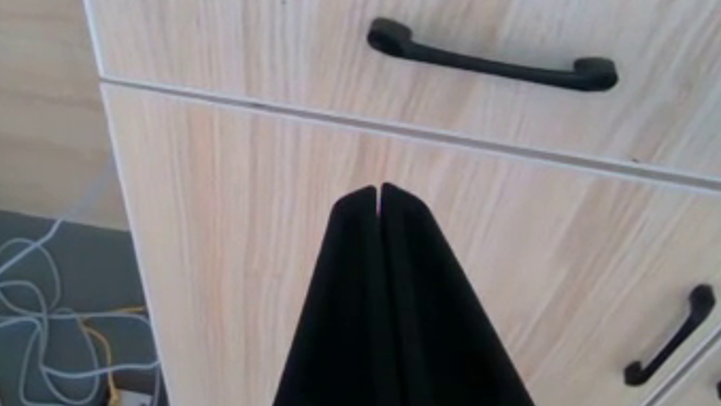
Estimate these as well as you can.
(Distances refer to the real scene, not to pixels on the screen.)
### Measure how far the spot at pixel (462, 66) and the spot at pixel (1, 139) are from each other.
About 104.6 cm.

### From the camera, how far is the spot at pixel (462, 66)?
34.8 cm or so.

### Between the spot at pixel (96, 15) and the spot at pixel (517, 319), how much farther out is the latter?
The spot at pixel (517, 319) sits 13.8 cm further back.

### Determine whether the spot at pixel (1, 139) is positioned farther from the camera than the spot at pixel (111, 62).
Yes.

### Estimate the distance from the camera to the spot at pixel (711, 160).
The camera is 38.3 cm from the spot at pixel (711, 160).

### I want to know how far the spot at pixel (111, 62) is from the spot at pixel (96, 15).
They're about 2.9 cm apart.

